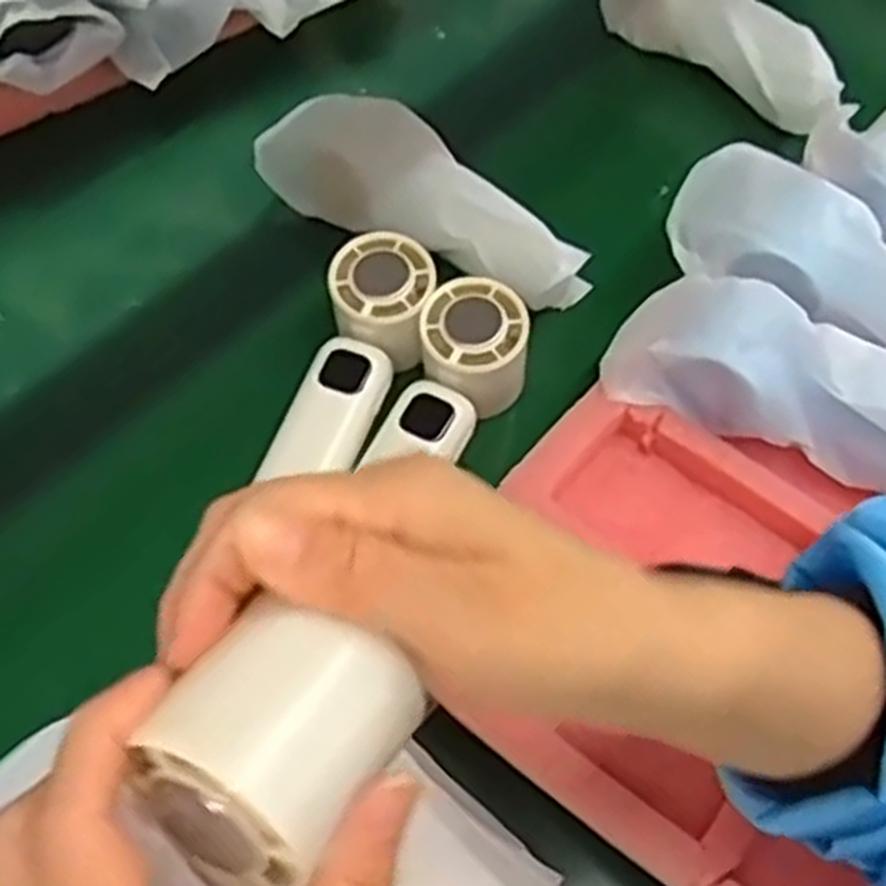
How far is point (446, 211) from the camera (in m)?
0.548
